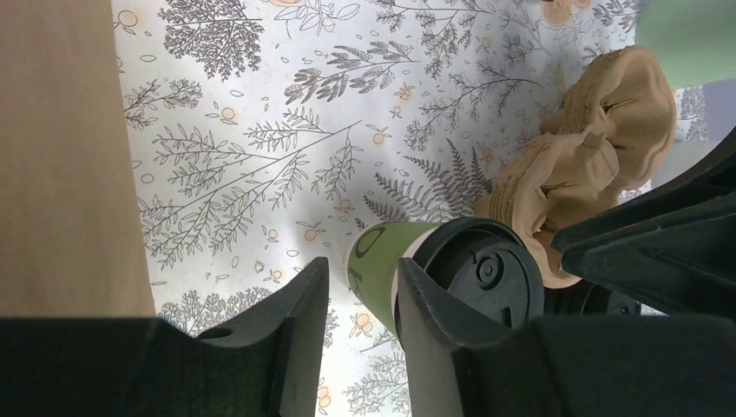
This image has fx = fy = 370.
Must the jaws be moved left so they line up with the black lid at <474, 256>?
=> no
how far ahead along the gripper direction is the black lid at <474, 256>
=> Looks like 1.3 centimetres.
